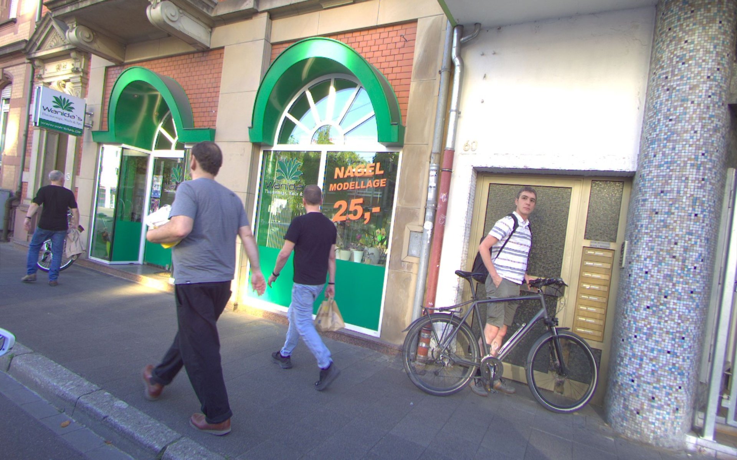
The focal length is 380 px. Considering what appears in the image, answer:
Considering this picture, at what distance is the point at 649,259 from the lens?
3.14 metres

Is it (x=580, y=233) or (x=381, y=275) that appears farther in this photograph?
(x=381, y=275)

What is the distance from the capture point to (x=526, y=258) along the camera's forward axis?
3.72 m

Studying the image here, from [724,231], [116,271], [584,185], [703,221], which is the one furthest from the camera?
[116,271]

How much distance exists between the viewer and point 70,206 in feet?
19.5

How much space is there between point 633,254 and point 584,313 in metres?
0.77

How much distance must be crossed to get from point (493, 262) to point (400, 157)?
171 cm

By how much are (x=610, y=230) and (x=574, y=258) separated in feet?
1.37

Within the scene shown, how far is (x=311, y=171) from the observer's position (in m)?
11.9

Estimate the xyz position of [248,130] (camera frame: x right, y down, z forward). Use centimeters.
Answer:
(-173, -152, 542)

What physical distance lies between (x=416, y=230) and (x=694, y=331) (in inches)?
101

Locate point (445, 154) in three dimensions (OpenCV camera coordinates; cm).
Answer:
(86, -95, 433)

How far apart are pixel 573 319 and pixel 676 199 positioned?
143cm

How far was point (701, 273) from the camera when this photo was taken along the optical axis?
2971mm

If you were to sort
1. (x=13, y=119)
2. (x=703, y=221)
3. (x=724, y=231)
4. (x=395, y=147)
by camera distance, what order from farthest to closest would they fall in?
(x=13, y=119), (x=395, y=147), (x=724, y=231), (x=703, y=221)

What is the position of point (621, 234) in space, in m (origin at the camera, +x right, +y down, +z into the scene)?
(2.48, -0.06, 3.74)

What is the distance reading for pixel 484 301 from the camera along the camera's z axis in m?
3.56

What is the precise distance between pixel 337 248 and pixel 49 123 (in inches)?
272

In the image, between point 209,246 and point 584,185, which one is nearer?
point 209,246

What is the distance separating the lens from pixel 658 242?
10.1 ft

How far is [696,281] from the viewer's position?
298cm

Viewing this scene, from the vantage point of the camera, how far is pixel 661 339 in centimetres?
303

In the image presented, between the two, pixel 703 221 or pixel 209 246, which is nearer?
pixel 209 246
